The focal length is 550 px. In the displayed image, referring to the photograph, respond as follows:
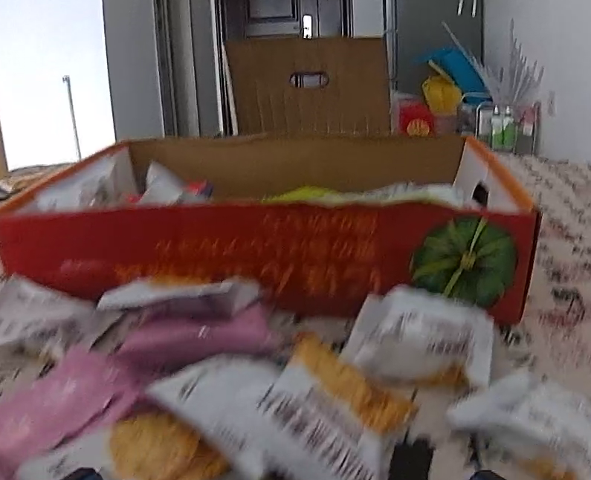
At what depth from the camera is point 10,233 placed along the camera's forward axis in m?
0.314

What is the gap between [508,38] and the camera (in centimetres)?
239.3

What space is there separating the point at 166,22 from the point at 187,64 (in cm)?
38.8

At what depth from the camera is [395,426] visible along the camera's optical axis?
0.668 ft

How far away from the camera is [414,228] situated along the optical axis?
0.921 feet

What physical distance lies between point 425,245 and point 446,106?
2.578 m

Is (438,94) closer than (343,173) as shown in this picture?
No

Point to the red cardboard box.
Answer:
(264, 254)

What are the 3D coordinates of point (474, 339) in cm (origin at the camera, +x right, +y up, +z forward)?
(8.3, -4.4, 24.5)

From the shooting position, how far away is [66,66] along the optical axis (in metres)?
2.709

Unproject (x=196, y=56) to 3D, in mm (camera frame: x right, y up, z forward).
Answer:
(-756, 1466, 4150)

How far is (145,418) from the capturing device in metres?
0.204

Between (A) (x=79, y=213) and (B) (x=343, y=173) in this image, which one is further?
(B) (x=343, y=173)

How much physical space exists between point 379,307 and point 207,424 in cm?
12.2

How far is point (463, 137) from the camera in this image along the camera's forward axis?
1.572 ft

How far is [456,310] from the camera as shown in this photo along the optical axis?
0.838ft

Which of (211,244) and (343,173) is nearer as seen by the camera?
(211,244)

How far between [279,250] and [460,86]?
2.585m
